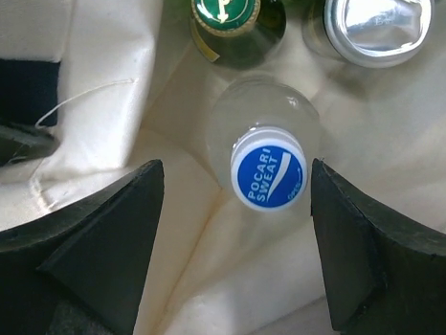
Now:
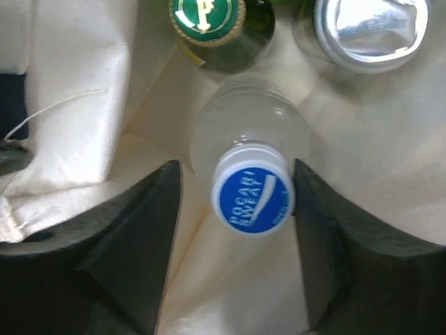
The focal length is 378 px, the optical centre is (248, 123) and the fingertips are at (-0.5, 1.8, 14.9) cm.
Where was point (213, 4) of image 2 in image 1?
out of view
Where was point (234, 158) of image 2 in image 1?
[250, 139]
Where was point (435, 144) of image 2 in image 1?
[437, 132]
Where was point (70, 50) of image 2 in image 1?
[102, 41]
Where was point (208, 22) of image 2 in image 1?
[226, 13]
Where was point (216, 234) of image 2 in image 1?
[228, 223]
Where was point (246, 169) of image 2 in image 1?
[262, 147]
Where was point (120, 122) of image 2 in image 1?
[141, 112]
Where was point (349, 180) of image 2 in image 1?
[356, 170]
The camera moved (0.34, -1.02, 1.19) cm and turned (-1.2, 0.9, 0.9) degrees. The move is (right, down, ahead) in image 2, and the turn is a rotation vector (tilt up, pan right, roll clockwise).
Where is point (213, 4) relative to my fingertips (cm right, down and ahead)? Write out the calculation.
Same point in image 1: out of view, so can't triangulate
Estimated depth ≈ 13.8 cm
Right of the camera = (x - centre x) × depth / focal length = (213 - 248) × 13.8 / 378 = -1.3 cm
Down from the camera = (y - centre y) × depth / focal length = (4 - 123) × 13.8 / 378 = -4.3 cm
Offset = (right, down, depth) - fingertips = (-1.3, -4.3, 13.8) - (-0.5, 1.8, 14.9) = (-0.8, -6.1, -1.1) cm
Is that point where the fingertips would close? no
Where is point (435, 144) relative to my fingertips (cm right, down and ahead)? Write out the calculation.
Same point in image 1: (437, 132)
Lens distortion: small
With the camera's turn undone = (437, 132) rotated by (1.2, -0.9, -0.9) degrees = (430, 121)
Parallax in y = 121 - 144 = -23 px
Pixels from centre = 121 - 123 = -2 px
Depth = (focal length × move down - pixels from centre × move ahead) / parallax = (378 × (-1.02) - (-2) × 1.19) / (-23) = (-385.56 - (-2.38)) / (-23) = -383.18 / (-23) = 16.7 cm
Right of the camera = (x - centre x) × depth / focal length = (435 - 248) × 16.7 / 378 = 8.3 cm
Down from the camera = (y - centre y) × depth / focal length = (144 - 123) × 16.7 / 378 = 0.9 cm
Offset = (right, down, depth) - fingertips = (8.3, 0.9, 16.7) - (-0.5, 1.8, 14.9) = (8.8, -0.9, 1.8) cm
Is that point where the fingertips would close? no
